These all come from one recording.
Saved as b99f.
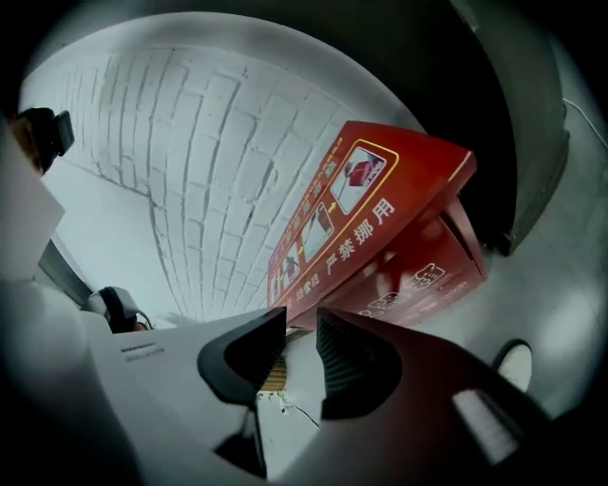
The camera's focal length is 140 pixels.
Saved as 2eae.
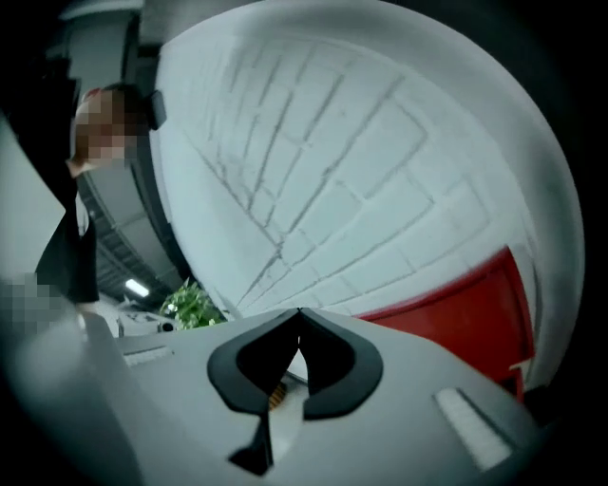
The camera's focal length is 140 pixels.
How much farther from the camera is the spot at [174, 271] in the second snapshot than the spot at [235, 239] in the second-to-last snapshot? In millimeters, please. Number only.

2614

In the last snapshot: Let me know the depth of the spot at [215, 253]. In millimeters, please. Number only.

741

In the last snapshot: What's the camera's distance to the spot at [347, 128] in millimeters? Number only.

157

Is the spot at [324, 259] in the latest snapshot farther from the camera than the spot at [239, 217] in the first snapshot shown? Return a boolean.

false

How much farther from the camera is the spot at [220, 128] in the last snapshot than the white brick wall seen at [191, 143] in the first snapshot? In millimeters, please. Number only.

61

